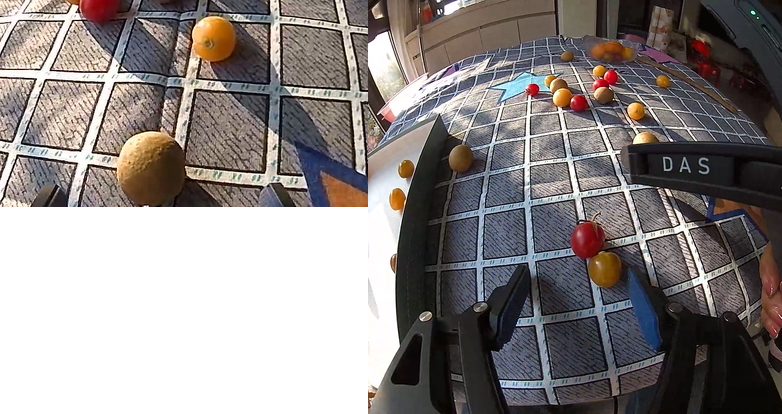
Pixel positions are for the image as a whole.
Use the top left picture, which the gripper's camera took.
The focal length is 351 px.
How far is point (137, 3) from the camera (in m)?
0.195
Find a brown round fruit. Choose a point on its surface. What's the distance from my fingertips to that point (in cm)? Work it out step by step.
Where the fingertips would meet: at (164, 197), depth ≈ 12.9 cm
Brown round fruit: at (151, 168), depth ≈ 11.8 cm
Ahead = object depth - fingertip depth = 11.8 - 12.9 = -1.1 cm
Right of the fingertips ≈ -0.5 cm
Down from the fingertips ≈ -1.3 cm
Total distance = sqrt(ahead^2 + right^2 + down^2) = sqrt((-1.1)^2 + (-0.5)^2 + (-1.3)^2) = 1.8 cm
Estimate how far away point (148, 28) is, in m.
0.181
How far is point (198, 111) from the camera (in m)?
0.153
